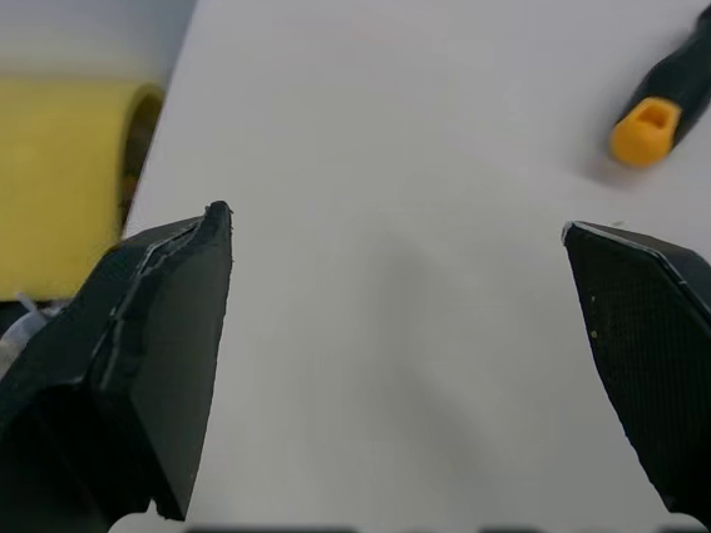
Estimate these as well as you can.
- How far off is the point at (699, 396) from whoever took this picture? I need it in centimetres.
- 6.1 cm.
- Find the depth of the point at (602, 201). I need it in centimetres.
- 17.6 cm.
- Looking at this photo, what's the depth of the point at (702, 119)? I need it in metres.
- 0.183 m.
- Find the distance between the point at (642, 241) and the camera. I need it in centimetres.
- 7.7 cm.
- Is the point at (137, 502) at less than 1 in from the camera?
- No.
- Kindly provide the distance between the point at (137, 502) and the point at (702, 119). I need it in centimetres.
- 21.9 cm.
